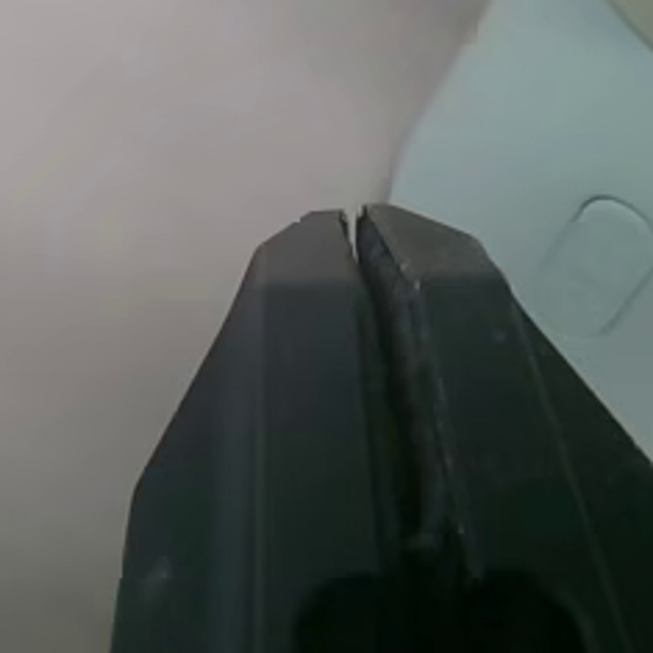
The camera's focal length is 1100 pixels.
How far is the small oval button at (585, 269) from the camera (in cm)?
12.7
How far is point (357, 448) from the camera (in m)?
0.063
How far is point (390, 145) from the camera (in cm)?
18.0
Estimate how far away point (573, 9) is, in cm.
13.0
